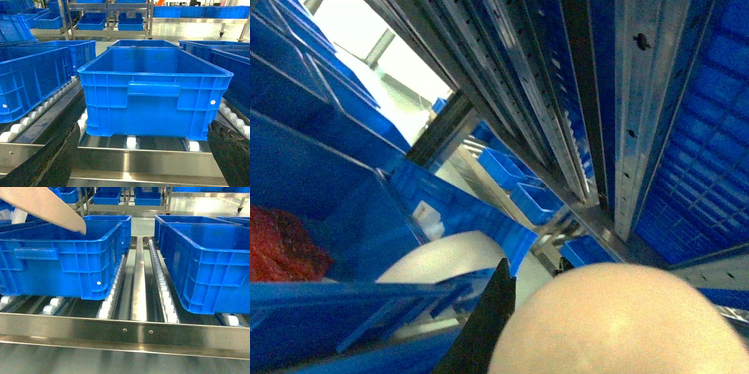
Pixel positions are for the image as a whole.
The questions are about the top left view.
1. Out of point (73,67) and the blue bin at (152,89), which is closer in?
For point (73,67) versus the blue bin at (152,89), closer to the camera is the blue bin at (152,89).
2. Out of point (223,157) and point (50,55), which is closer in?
For point (223,157) versus point (50,55), closer to the camera is point (223,157).
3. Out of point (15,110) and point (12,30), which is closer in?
For point (15,110) versus point (12,30), closer to the camera is point (15,110).
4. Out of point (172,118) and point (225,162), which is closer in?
For point (172,118) versus point (225,162), closer to the camera is point (225,162).
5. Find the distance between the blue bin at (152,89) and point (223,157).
Measured point to point, the blue bin at (152,89) and point (223,157) are 8.7 inches apart.
